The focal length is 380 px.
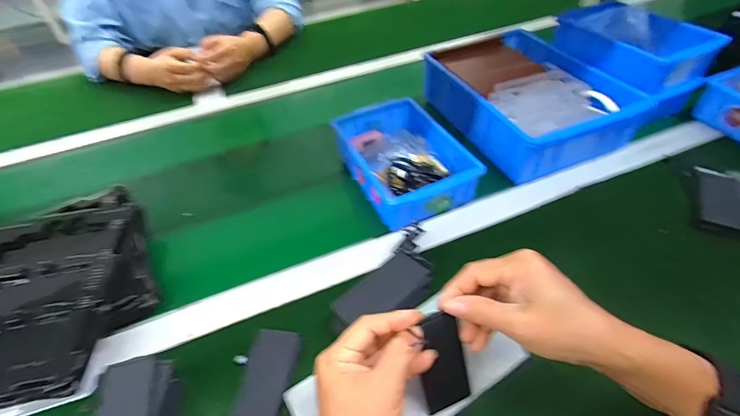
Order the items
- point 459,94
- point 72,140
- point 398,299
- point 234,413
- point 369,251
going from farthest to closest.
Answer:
point 72,140, point 459,94, point 369,251, point 398,299, point 234,413

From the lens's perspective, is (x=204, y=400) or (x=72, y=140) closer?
(x=204, y=400)

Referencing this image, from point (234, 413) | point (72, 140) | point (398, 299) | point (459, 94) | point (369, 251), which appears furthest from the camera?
point (72, 140)

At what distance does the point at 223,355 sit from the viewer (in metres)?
0.377

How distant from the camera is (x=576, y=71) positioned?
0.599 metres

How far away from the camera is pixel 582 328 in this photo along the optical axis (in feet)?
0.826

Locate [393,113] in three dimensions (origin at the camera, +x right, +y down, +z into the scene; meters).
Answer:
(0.036, -0.147, 0.583)

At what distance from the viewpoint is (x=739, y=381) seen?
0.821 feet

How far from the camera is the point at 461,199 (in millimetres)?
491

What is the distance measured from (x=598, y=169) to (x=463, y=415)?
449 mm

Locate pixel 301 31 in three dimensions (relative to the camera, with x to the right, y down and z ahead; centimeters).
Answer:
(-16.5, -42.8, 90.9)

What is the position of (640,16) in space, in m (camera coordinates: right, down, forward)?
(0.406, -0.288, 0.565)

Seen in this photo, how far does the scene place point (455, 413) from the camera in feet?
1.083

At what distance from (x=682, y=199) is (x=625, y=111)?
141mm

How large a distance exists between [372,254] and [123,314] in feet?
0.881

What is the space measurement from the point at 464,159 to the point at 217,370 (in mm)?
373

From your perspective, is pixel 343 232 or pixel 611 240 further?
pixel 343 232

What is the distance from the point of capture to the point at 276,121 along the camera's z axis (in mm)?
1067

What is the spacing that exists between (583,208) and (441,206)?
11.72 inches

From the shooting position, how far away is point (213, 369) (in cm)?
36.7

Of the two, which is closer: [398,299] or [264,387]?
[264,387]

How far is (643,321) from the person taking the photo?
618 mm

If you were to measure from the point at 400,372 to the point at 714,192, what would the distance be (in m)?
0.604
